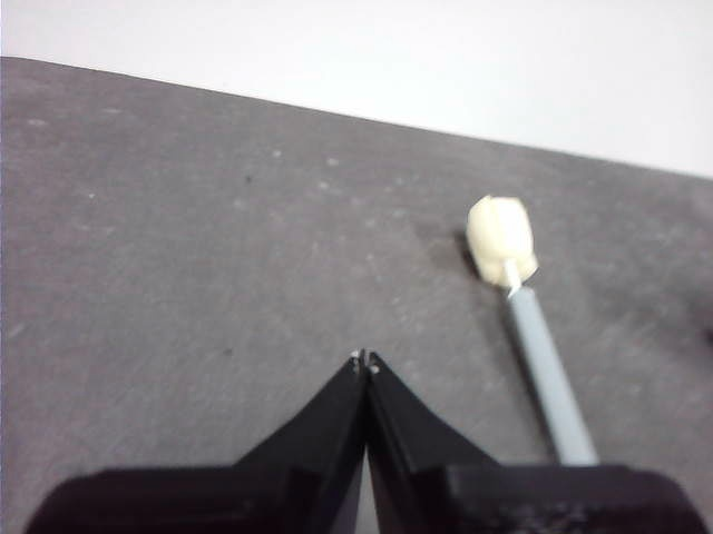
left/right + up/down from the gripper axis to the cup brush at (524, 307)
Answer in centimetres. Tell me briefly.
It's 11.7cm right and 8.7cm down.
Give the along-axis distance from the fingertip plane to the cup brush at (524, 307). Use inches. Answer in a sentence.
In the gripper's forward direction, the gap from the tips to the cup brush at (524, 307) measures 8.9in.
